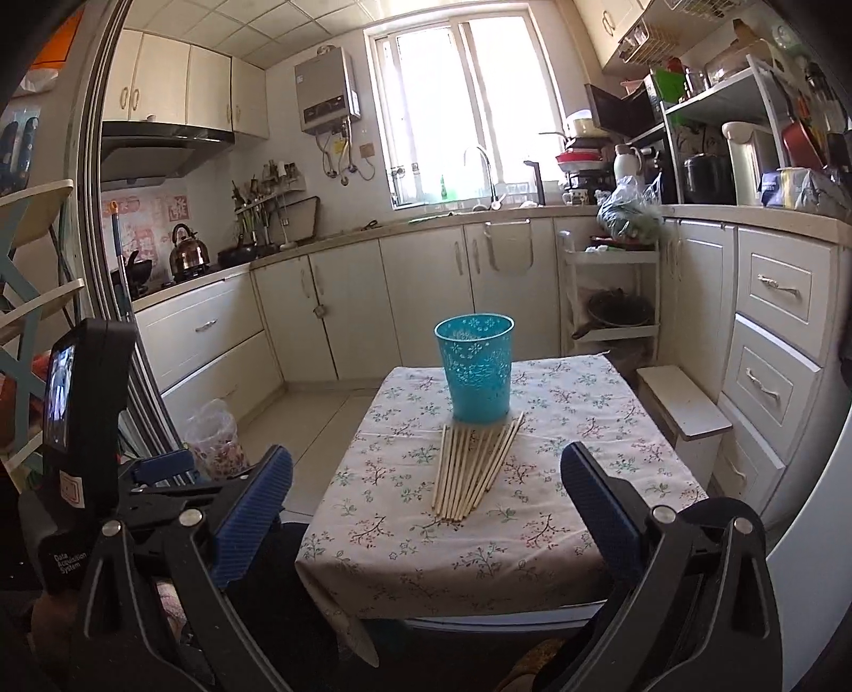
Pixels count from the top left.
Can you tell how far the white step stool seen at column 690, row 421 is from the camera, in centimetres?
60.8 cm
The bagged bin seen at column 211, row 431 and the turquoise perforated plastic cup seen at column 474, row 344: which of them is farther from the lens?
the bagged bin
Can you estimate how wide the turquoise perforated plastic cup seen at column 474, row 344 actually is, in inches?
4.2 in
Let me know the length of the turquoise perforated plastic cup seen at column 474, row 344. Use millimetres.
196 mm
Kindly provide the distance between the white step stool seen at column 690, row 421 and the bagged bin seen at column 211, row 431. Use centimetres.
148.5 cm
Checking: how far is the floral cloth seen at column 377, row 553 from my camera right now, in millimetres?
319 mm
